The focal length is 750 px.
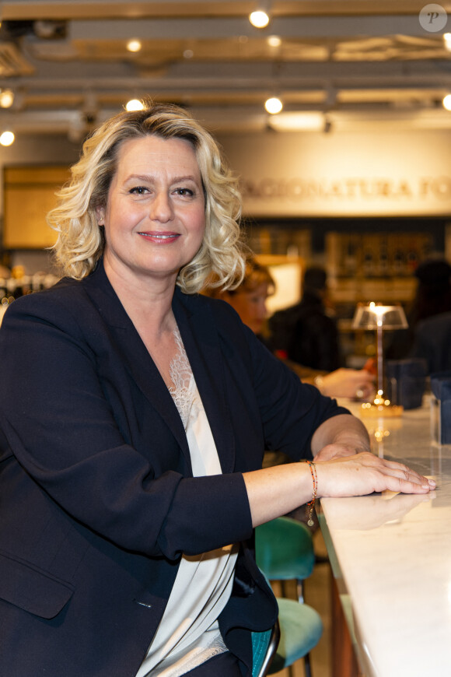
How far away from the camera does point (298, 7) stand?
4664 mm

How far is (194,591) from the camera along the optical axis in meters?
1.50

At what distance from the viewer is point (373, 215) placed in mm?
7953

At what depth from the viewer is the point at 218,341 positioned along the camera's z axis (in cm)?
183

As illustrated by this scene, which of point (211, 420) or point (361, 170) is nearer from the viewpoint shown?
point (211, 420)

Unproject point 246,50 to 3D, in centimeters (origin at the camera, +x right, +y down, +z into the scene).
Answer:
(19, -251, 659)

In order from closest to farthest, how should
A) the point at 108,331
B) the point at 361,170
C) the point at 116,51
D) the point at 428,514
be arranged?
1. the point at 428,514
2. the point at 108,331
3. the point at 116,51
4. the point at 361,170

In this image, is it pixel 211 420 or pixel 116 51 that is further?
pixel 116 51

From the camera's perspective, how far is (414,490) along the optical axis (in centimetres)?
137

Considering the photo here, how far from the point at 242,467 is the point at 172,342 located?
1.10 feet

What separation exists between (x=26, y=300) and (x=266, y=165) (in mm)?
6915

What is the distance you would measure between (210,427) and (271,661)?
1.77ft

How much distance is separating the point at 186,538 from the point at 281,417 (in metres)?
0.73

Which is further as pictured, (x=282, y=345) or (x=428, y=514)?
(x=282, y=345)

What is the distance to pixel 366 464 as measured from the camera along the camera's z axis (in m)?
1.38

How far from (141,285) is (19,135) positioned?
22.8ft

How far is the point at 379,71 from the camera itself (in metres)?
7.22

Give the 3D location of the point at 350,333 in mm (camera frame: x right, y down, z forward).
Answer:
(1312, -53, 7926)

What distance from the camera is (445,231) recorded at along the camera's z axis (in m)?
7.98

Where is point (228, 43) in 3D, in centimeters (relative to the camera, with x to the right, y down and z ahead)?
(2, -248, 633)

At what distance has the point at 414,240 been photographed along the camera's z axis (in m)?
8.05

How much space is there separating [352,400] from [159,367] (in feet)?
5.22

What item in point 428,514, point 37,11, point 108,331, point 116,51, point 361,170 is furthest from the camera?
point 361,170
